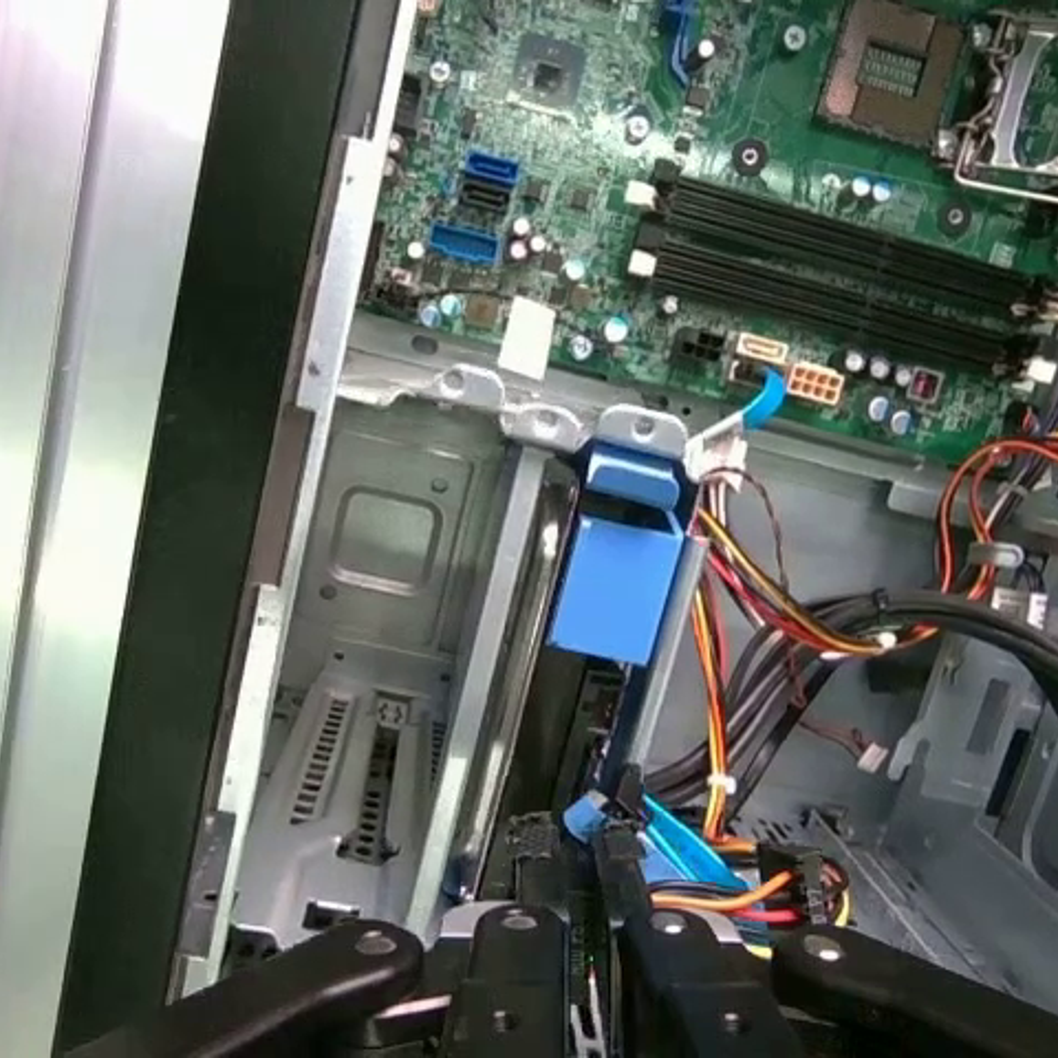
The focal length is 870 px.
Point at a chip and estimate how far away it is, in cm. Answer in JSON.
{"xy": [898, 54], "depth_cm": 29.3}
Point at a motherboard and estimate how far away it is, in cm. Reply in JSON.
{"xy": [713, 181], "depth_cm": 29.6}
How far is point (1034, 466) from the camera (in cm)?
30.6
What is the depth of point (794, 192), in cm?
29.9
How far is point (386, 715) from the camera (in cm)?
31.4
